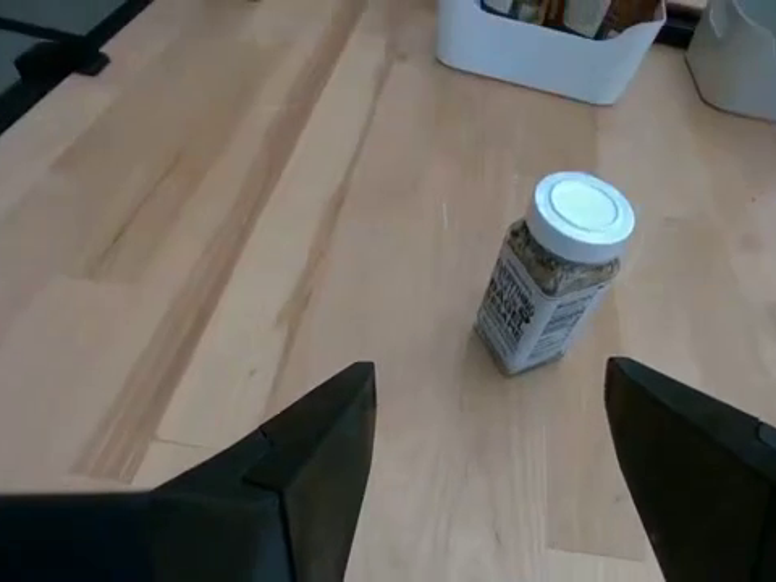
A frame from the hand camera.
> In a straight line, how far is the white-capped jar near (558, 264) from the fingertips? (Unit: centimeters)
Approximately 12.9 centimetres.
